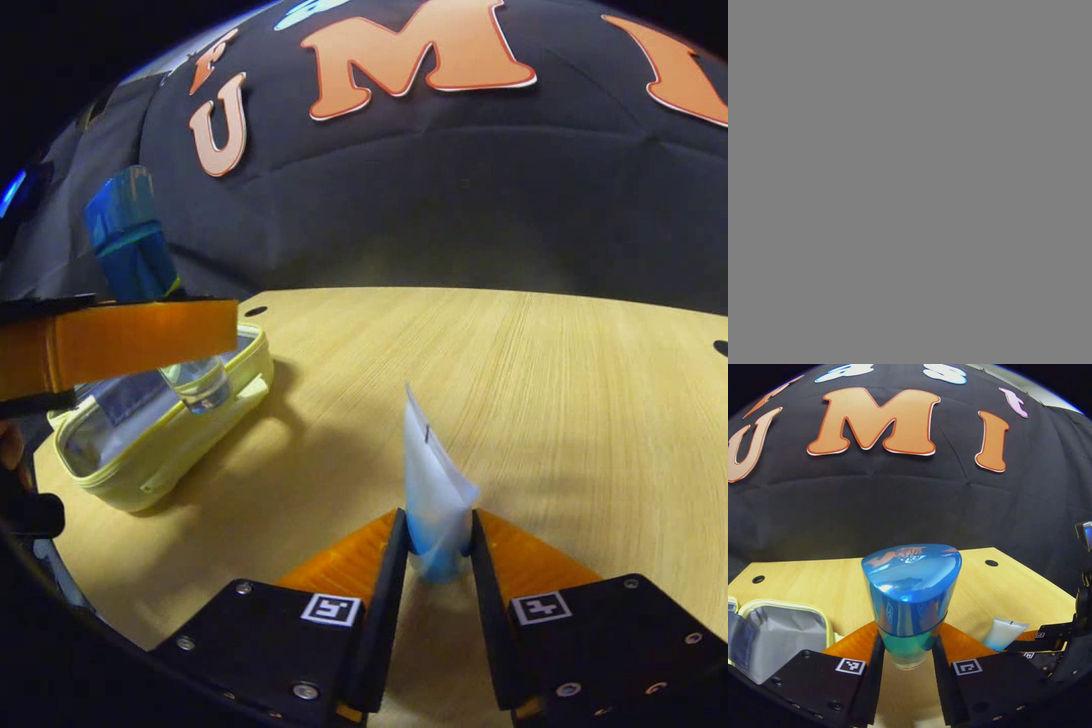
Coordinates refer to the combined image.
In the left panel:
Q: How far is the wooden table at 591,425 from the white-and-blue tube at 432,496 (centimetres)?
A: 18.8 centimetres
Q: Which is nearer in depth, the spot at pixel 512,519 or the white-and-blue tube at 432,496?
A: The white-and-blue tube at 432,496
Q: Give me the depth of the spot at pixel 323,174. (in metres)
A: 0.483 metres
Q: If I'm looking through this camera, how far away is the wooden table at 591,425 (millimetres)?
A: 215 millimetres
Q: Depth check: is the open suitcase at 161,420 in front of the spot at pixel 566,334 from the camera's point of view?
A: Yes
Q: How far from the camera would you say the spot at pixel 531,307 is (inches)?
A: 16.4 inches
